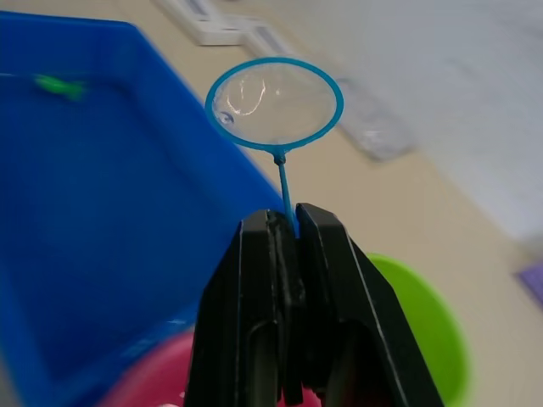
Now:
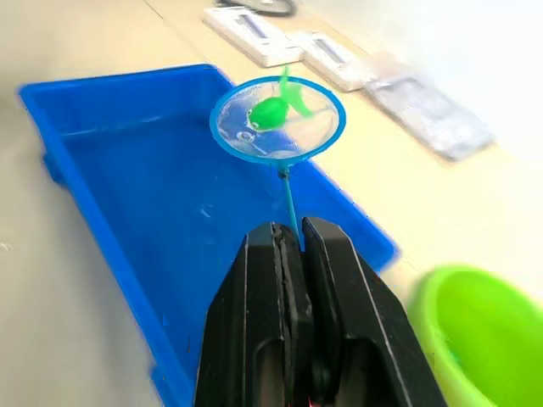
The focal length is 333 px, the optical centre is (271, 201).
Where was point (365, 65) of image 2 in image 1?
hidden
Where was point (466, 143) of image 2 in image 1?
[390, 146]
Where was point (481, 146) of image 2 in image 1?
[404, 150]
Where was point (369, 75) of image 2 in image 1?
hidden
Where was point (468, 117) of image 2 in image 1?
[395, 122]
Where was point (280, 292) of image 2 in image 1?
on the gripper
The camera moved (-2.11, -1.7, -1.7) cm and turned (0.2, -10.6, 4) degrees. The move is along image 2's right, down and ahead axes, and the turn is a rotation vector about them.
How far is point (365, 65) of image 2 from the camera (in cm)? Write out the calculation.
Same point in image 1: hidden, so can't triangulate
Depth: about 62.5 cm
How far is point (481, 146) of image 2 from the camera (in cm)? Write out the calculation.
Same point in image 1: (404, 150)
Lens distortion: small
Corrected for the turn = (404, 150) rotated by (-0.2, 10.6, -4) degrees = (477, 134)
Parallax in y = 134 - 146 = -12 px
Pixels from centre = 134 - 201 = -67 px
Depth = (focal length * move down - pixels from centre * move ahead) / parallax = (333 * (-1.7) - (-67) * (-1.7)) / (-12) = (-566.1 - 113.9) / (-12) = -680 / (-12) = 56.7 cm
